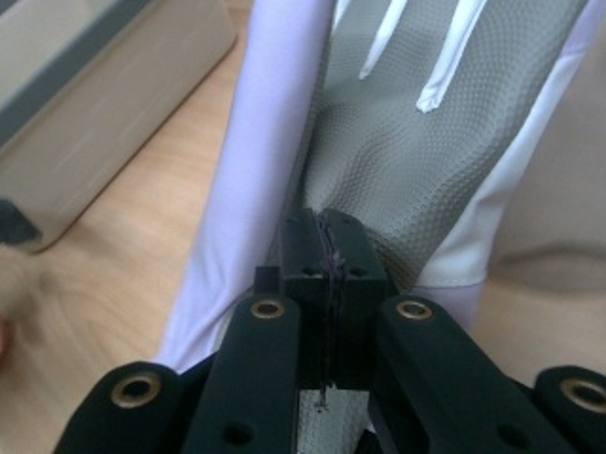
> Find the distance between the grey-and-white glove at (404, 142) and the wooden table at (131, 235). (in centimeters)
approx. 19.8cm
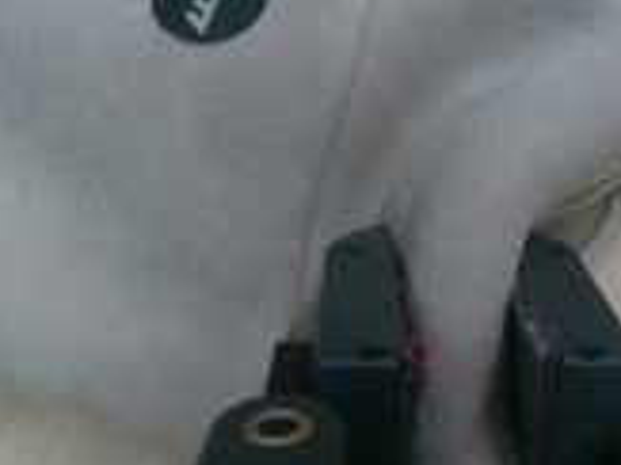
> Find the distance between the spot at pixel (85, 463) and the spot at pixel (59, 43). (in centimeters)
approx. 7.3cm
